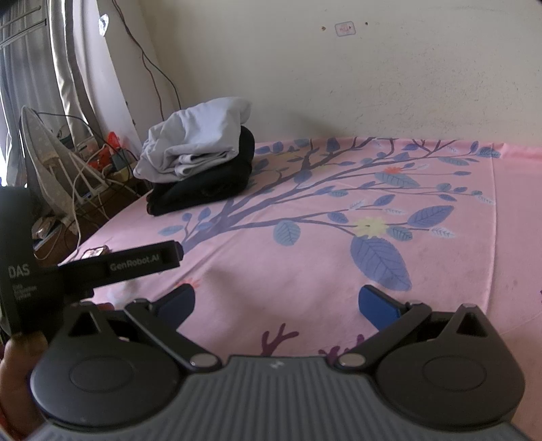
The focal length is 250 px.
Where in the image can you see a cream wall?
[373,85]

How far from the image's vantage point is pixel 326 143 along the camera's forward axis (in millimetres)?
487

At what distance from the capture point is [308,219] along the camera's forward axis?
27.0 cm

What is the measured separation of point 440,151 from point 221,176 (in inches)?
14.24

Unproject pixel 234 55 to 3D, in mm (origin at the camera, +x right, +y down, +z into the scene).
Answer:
(-102, -418, 477)

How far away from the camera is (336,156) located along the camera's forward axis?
1.392 ft

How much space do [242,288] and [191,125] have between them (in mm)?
376

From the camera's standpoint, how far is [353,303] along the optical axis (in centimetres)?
16.6

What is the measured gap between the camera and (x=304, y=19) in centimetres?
34.4

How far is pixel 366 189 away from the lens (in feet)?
0.971

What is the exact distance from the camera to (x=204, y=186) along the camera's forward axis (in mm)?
373

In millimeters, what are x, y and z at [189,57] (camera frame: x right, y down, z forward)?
(-245, -490, 544)

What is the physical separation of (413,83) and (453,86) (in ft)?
0.232

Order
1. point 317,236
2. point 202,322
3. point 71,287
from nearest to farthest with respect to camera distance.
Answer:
point 71,287
point 202,322
point 317,236

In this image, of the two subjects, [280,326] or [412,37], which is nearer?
[280,326]

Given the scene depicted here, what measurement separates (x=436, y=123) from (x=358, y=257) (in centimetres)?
31.9

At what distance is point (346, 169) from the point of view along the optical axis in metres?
0.363

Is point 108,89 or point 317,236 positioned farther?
point 108,89
